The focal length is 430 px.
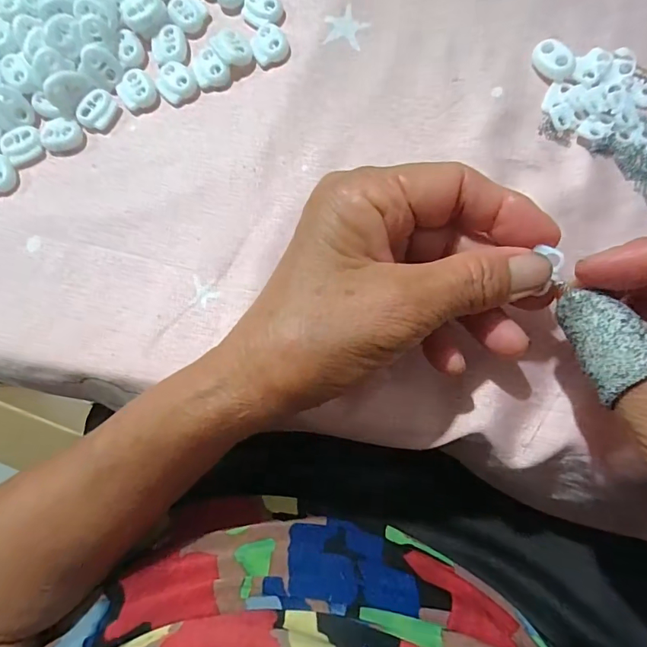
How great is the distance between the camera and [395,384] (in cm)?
20.0

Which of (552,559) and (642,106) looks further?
(552,559)

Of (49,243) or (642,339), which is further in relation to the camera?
(49,243)

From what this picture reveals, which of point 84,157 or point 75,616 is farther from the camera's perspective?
point 84,157

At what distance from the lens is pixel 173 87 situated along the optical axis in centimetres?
23.0

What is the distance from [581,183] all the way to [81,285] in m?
0.252

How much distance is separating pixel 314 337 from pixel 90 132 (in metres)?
0.191

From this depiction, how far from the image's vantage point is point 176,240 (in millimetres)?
220

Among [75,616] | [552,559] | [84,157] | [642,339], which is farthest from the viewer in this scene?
[552,559]

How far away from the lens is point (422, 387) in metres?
0.199

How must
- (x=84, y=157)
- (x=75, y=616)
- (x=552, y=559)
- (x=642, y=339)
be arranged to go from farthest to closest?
(x=552, y=559)
(x=84, y=157)
(x=75, y=616)
(x=642, y=339)

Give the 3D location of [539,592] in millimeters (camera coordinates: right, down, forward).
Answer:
(129, 161, 258)

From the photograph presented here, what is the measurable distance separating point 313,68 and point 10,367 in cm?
22.1

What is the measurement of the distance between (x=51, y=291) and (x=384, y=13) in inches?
8.99

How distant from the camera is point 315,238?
149mm

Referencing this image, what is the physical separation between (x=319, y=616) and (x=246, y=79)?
0.261 meters

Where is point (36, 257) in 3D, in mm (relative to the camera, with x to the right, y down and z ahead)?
(-150, -34, 226)

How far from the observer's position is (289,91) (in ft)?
0.746

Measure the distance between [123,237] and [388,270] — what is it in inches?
5.87

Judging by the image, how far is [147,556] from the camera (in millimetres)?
216

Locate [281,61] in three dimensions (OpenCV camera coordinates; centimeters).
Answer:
(-2.2, -14.0, 23.0)

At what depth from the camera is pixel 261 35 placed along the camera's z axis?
22.9 cm

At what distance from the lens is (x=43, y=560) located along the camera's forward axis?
0.181m
